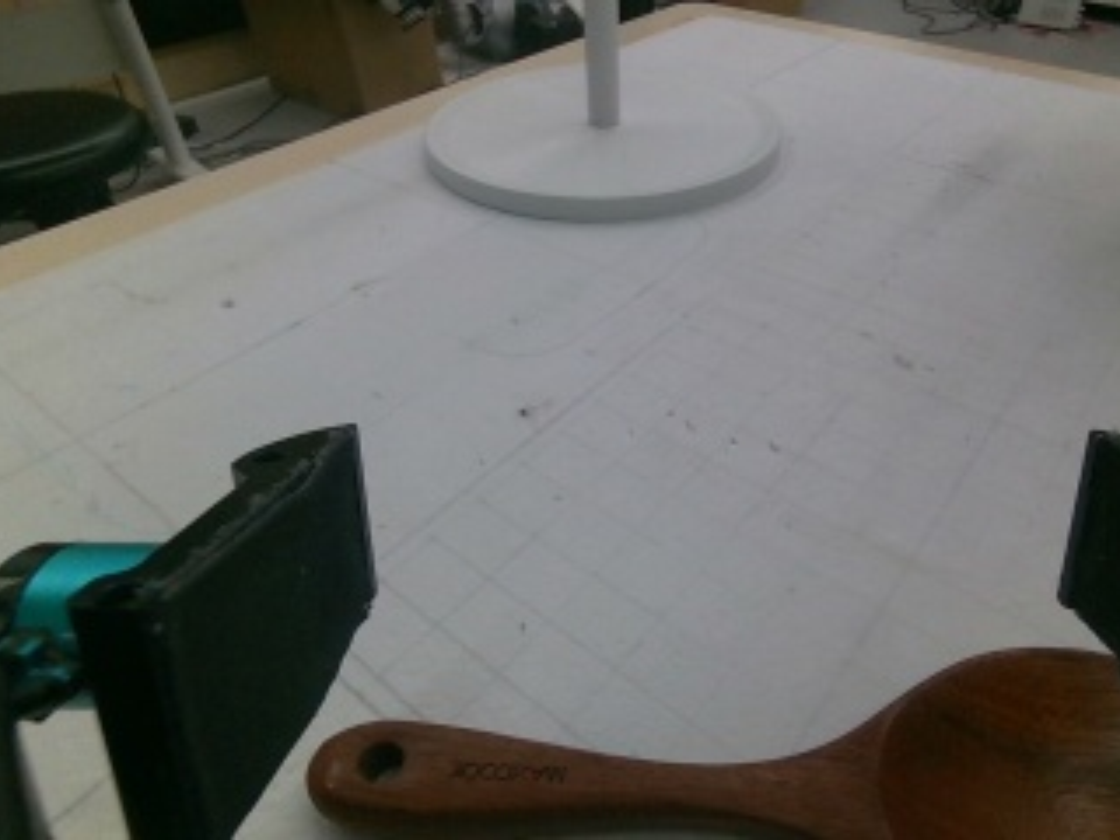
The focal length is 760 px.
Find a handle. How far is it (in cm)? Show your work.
Position in the image: (407, 778)
Edges: (309, 778), (873, 782)
Apparent span = √((873 - 309)² + (782 - 778)²) = 564 px
True span ≈ 12.3 cm
Distance = focal length · true span / apparent span = 760 · 12.3 / 564 = 16.6 cm
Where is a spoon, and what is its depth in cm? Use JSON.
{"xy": [1020, 750], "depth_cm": 17.6}
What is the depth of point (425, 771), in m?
0.166
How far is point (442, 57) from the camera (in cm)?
233.8
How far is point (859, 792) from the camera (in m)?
0.163
